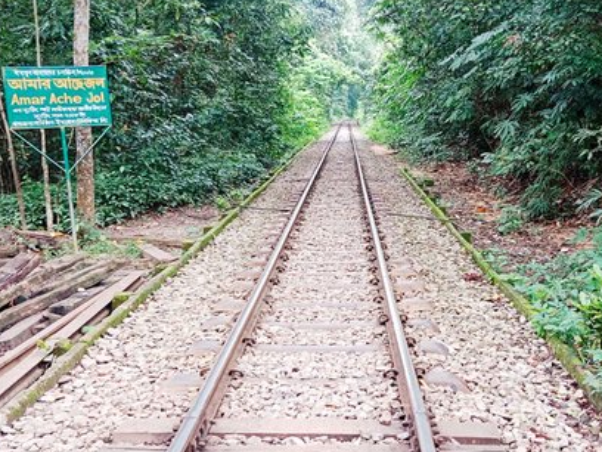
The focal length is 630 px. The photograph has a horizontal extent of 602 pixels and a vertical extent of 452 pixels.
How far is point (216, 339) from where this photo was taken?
503 cm

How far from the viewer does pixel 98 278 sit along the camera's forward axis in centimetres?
711

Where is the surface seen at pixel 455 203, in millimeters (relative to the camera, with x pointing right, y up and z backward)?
(3177, 472, -12655)

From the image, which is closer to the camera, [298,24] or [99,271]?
[99,271]

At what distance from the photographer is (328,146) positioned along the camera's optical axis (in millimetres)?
29710

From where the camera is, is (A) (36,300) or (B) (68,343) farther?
(A) (36,300)

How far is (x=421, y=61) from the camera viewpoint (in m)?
18.1

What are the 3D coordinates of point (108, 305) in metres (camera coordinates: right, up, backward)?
(-1.78, -0.74, -6.08)

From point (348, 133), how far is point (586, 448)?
137 ft

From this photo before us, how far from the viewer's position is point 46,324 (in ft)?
19.1

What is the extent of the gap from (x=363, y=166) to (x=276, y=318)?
49.4ft

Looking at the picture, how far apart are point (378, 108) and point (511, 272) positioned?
33.6 meters

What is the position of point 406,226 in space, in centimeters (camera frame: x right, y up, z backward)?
(167, -1, -974)

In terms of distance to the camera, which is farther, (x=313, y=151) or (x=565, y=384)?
(x=313, y=151)

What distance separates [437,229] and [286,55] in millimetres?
15118

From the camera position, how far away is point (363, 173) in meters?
17.8

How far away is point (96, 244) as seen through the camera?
8.61 metres

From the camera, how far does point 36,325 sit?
227 inches

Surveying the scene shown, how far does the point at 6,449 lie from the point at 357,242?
571 cm

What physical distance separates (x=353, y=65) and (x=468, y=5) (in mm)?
48035

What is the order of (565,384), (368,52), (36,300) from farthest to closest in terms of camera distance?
(368,52) > (36,300) > (565,384)

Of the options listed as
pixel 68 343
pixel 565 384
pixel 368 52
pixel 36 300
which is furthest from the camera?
pixel 368 52

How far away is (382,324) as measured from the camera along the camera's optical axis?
17.3ft
